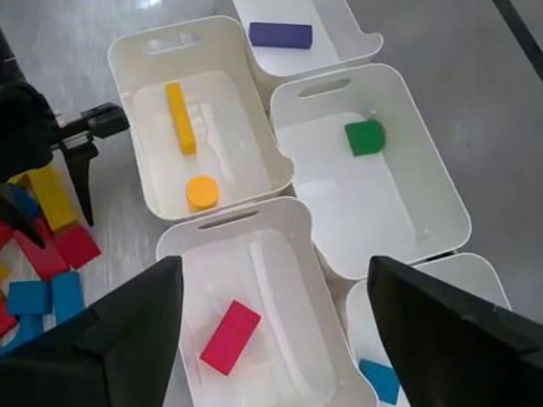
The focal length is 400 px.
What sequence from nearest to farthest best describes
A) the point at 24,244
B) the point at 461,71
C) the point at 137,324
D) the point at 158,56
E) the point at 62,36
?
the point at 137,324 < the point at 24,244 < the point at 158,56 < the point at 62,36 < the point at 461,71

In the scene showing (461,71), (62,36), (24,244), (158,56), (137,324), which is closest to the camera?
(137,324)

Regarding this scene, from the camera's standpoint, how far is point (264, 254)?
1.375 ft

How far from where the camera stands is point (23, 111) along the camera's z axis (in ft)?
0.893

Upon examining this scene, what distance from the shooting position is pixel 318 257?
1.211 feet

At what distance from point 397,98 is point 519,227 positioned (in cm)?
127.6

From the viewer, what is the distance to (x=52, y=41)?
0.466 meters

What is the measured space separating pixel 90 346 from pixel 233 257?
1.171 ft

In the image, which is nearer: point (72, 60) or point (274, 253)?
point (274, 253)

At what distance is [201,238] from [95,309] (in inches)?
12.65

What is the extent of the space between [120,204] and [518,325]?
0.402 m

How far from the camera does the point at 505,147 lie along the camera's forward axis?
155.7cm

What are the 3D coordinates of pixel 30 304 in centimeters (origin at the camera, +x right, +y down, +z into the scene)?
(-22.0, 9.2, 34.8)

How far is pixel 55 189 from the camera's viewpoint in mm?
395

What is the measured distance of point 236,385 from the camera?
0.377 meters

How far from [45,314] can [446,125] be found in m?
1.511

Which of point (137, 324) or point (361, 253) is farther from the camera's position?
point (361, 253)

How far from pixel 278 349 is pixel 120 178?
24.2 cm

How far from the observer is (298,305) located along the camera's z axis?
40.9cm

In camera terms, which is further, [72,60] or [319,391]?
[72,60]

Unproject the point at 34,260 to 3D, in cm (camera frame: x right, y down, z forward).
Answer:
(-23.2, 5.6, 37.4)

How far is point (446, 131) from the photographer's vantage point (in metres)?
1.539

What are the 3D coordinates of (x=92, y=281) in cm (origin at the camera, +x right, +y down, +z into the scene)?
(-17.9, 7.9, 39.0)
